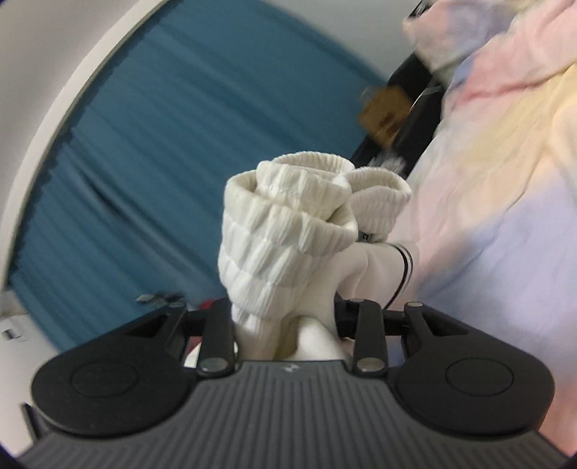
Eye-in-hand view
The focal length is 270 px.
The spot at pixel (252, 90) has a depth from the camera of 5.1 feet.
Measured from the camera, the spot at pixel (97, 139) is 4.7 feet away.
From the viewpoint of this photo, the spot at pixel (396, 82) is 4.2 feet away.
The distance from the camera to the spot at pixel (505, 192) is 0.9 feet.
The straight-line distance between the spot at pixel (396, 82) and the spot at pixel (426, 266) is 4.3 feet.
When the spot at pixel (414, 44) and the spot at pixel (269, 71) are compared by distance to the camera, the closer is the spot at pixel (414, 44).
